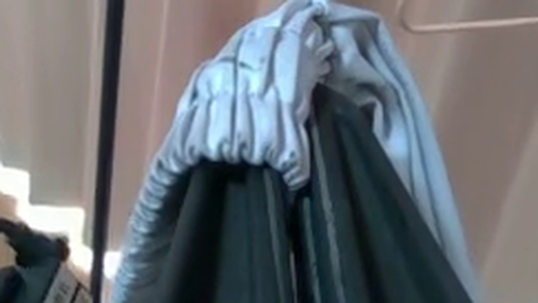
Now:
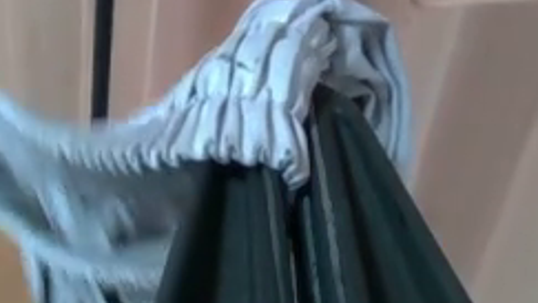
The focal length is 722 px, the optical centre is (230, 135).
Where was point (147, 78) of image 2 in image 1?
[154, 111]
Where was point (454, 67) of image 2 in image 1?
[448, 97]
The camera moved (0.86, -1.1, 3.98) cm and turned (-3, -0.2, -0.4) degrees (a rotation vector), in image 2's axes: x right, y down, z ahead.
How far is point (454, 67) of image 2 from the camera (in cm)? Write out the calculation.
In image 1: (448, 97)
Lens distortion: small
Without the rotation = (448, 97) rotated by (3, 0.2, 0.4) degrees = (452, 60)
Shift in y = 60 - 67 = -7 px, too small to triangulate
Estimated depth ≈ 72.4 cm
